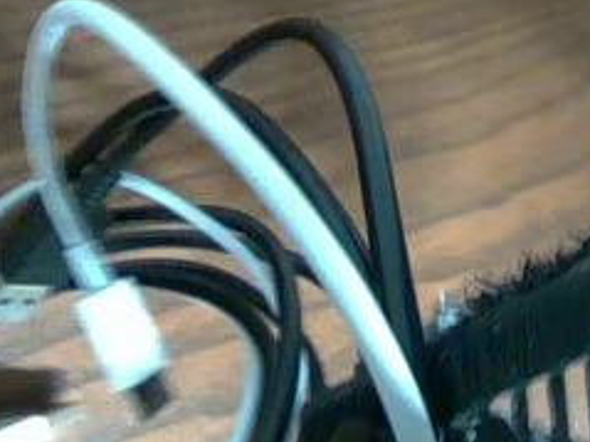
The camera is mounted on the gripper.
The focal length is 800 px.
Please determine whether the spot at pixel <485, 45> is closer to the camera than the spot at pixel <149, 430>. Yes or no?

No.

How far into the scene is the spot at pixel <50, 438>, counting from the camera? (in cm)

21.2

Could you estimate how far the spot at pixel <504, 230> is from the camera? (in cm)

30.5

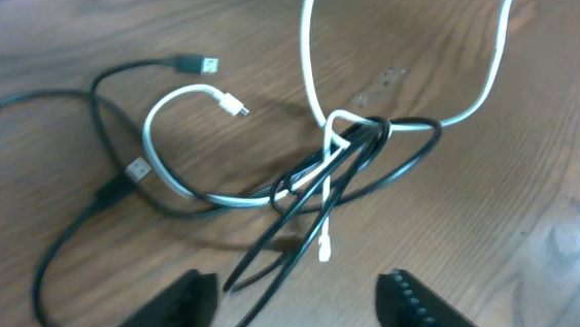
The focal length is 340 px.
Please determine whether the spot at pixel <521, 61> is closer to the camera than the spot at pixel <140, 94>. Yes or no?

No.

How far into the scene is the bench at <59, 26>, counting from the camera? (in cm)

27.7

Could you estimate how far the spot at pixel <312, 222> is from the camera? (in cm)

27.0

